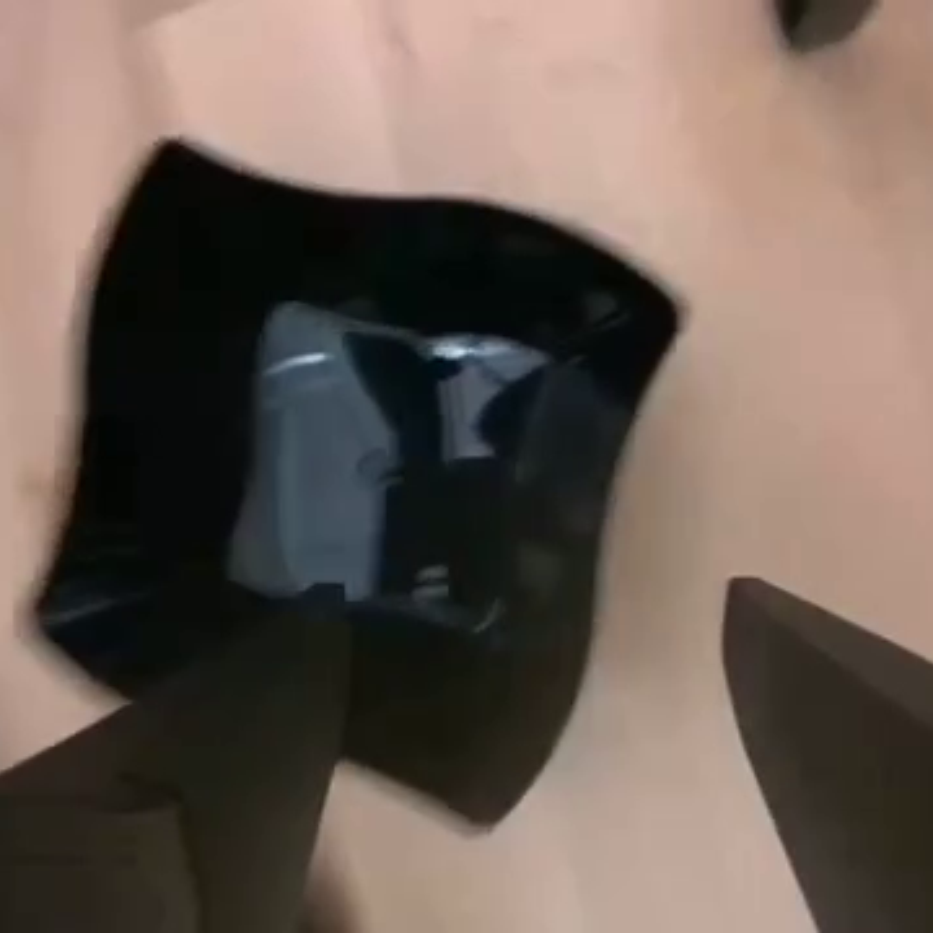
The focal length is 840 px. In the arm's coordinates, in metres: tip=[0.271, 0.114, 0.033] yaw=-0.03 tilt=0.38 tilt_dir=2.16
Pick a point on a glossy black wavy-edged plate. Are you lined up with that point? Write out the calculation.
Glossy black wavy-edged plate: pixel (353, 506)
Spot straight below the gripper: (546, 611)
Offset right in the image: about -0.025 m
Offset up in the image: about 0.013 m
Image right, in the arm's axes = (cos(yaw), sin(yaw)) = (cos(-0.03), sin(-0.03)) = (1.000, -0.030)
Image up, in the arm's axes = (-sin(yaw), cos(yaw)) = (0.030, 1.000)
Move = offset right * image right + offset up * image up = -0.025 * (1.000, -0.030) + 0.013 * (0.030, 1.000) = (-0.025, 0.014) m
Goal = tip + move = (0.271, 0.114) + (-0.025, 0.014) = (0.246, 0.128) m
Distance to move = sqrt((-0.025)^2 + 0.014^2) = 0.029 m
Lined up (within 0.02 m)? 0.029 >= 0.02, so no
